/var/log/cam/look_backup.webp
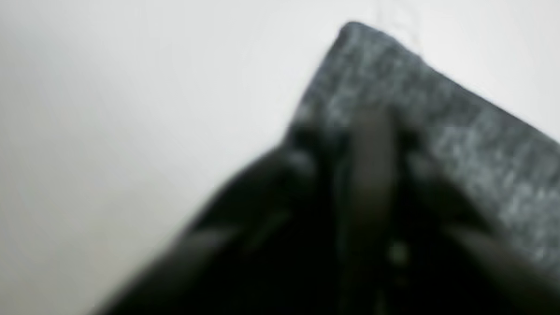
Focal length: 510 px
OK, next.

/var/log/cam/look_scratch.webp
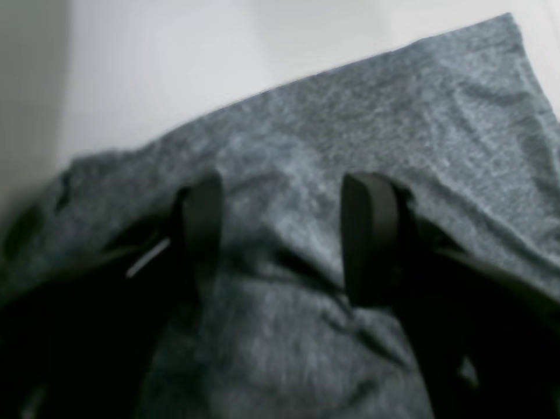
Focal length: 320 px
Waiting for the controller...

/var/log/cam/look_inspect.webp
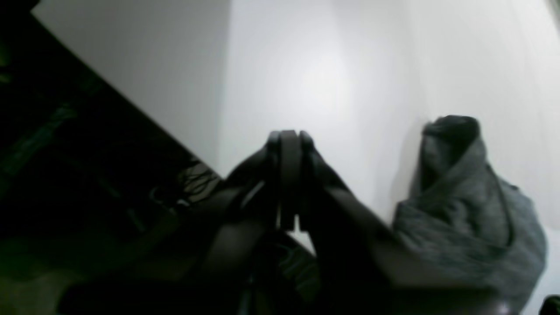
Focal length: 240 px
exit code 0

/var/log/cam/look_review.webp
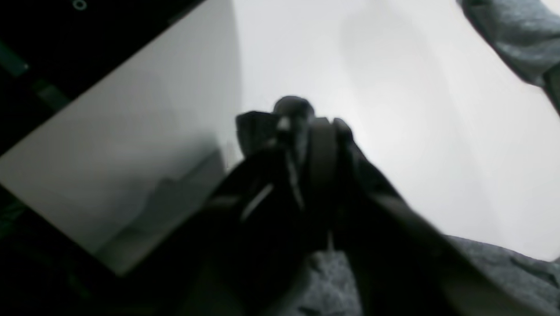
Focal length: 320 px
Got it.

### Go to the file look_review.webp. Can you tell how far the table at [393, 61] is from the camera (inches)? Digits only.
11.1

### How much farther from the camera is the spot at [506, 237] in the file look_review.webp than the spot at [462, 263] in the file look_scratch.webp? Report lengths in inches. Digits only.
8.1

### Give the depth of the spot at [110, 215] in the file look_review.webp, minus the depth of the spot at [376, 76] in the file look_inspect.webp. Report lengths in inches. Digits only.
-1.9

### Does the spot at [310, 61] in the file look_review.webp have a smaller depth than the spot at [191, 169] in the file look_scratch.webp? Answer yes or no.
No.

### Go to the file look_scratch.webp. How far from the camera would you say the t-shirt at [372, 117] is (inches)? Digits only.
8.1

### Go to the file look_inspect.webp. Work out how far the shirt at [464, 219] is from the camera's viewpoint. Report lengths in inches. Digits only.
10.2

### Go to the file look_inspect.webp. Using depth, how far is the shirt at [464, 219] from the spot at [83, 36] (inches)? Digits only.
15.3

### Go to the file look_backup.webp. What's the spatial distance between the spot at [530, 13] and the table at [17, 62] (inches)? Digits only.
4.4

